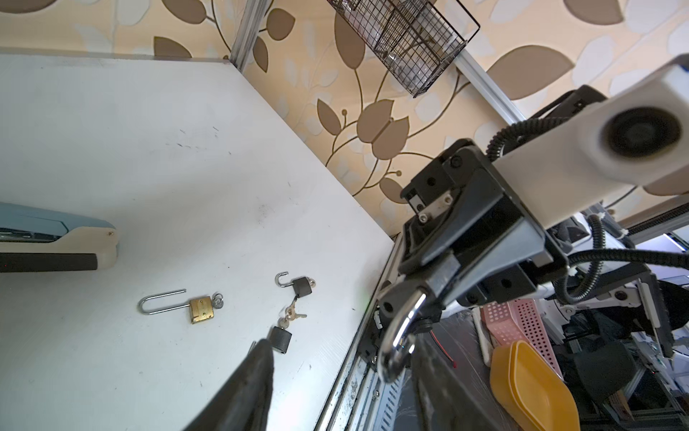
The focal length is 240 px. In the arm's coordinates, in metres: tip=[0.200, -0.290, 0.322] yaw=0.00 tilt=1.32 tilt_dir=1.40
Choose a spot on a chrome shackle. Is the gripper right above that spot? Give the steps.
Chrome shackle: pixel (400, 332)
Spot straight below the gripper: below the image
Error right in the image ≈ 0.011 m
Error up in the image ≈ 0.003 m
Image right, in the arm's axes = (cos(yaw), sin(yaw)) = (cos(0.00), sin(0.00)) = (1.000, 0.000)
Image up, in the arm's axes = (-sin(yaw), cos(yaw)) = (0.000, 1.000)
Move = error right · image right + error up · image up = 0.011 · (1.000, 0.000) + 0.003 · (0.000, 1.000) = (0.011, 0.003) m
New position = tip + move = (0.200, -0.290) + (0.011, 0.003) = (0.211, -0.287) m
Length of the move = √(0.011² + 0.003²) = 0.011 m
Lined up (within 0.02 m)? 0.011 < 0.02, so yes
